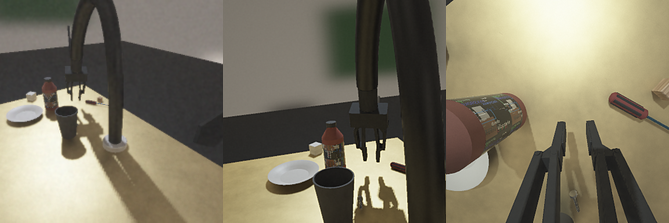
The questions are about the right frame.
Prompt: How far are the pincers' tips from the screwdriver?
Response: 3 inches

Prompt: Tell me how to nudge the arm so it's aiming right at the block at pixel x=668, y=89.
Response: right: 5 inches, up: 2 inches

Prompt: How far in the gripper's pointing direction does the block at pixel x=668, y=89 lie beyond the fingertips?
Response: 1 inch

